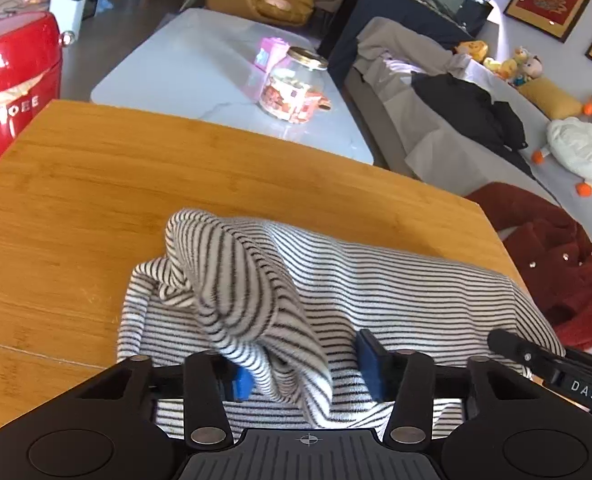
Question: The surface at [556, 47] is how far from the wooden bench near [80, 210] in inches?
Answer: 95.4 in or so.

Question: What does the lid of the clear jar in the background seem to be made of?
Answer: Shiny metal

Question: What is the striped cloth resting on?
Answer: The striped cloth is on the wooden tabletop.

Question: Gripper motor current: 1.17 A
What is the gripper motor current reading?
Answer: 1.17 A

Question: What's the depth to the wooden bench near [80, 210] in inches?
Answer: Roughly 8.1 in.

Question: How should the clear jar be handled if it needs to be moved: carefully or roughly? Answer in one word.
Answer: Carefully

